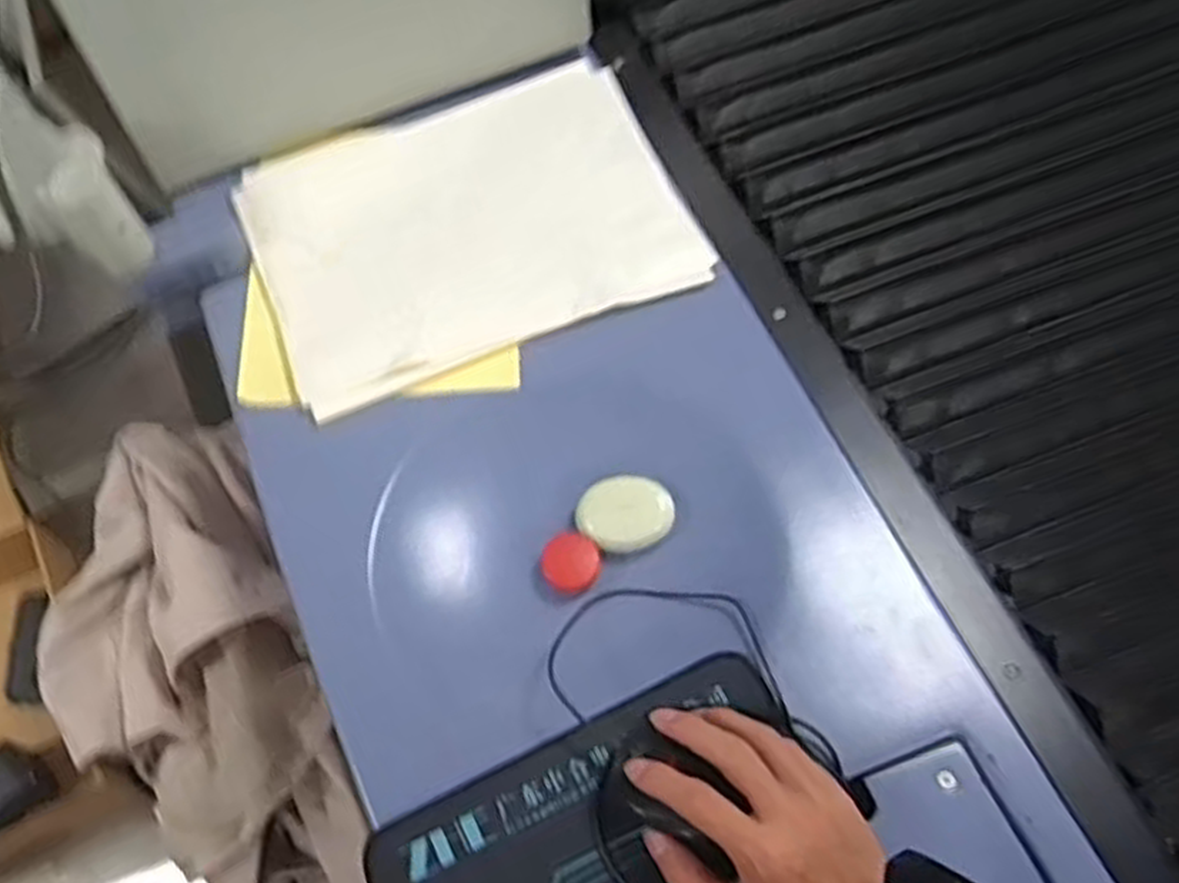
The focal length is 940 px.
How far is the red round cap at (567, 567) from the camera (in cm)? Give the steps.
Opposite edges: (571, 529), (571, 596)
Physical span ≈ 4.4 cm
Apparent span = 596 - 529 = 67 px
Depth = focal length × physical span / apparent span = 940 × 4.4 / 67 = 61.7 cm
